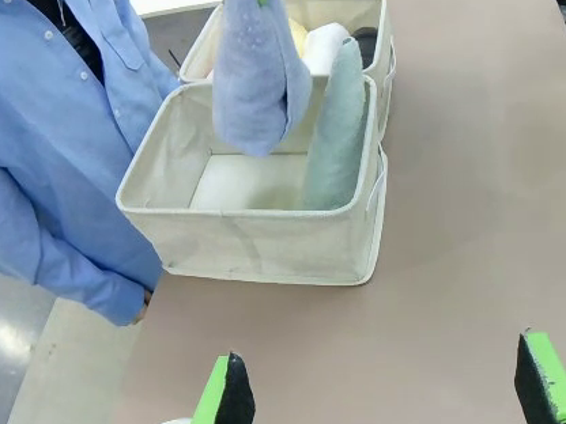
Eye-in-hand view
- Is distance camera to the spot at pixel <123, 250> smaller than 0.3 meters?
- no
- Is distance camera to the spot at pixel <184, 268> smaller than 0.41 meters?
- no
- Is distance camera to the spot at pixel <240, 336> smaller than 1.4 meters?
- yes
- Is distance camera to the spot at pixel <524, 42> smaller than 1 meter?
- yes
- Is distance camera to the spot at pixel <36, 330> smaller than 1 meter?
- no
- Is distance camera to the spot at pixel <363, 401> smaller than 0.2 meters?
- no
